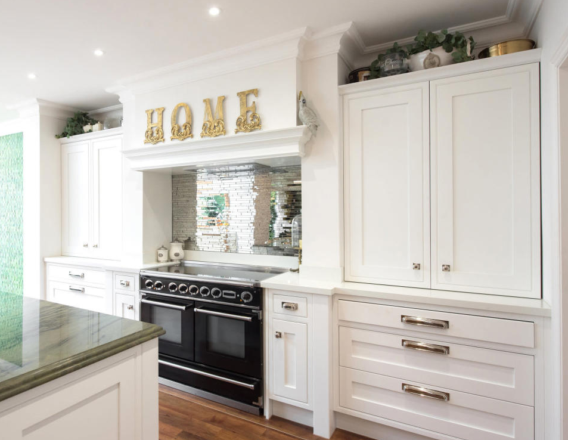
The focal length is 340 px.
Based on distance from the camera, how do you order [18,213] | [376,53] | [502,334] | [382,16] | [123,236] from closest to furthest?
[502,334] < [382,16] < [376,53] < [123,236] < [18,213]

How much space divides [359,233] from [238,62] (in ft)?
5.05

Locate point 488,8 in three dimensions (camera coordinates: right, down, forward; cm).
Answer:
(121, -125, 203)

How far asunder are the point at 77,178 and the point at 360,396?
3.53 m

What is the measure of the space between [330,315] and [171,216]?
211 centimetres

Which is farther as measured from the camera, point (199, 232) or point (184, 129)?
point (199, 232)

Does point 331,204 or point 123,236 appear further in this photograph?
point 123,236

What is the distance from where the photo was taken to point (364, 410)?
2.10m

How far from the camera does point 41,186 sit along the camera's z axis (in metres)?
3.68

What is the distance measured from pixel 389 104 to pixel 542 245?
1174mm

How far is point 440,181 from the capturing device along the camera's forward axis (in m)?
2.05

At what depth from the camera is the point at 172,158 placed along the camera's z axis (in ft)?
9.42

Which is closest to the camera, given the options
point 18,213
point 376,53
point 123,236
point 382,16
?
point 382,16

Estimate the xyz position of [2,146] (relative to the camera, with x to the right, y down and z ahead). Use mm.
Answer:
(-3445, -899, 4177)

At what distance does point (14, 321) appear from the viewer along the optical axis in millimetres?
1347

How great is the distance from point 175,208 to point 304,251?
5.59ft

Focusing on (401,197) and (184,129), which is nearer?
(401,197)

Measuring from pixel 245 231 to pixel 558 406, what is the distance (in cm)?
235

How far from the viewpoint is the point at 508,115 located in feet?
6.23

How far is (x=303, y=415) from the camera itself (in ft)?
7.45

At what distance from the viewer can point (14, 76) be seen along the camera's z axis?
9.75 feet

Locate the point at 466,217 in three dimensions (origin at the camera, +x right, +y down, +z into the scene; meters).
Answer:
(1.06, -0.01, 2.00)

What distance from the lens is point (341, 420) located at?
224cm
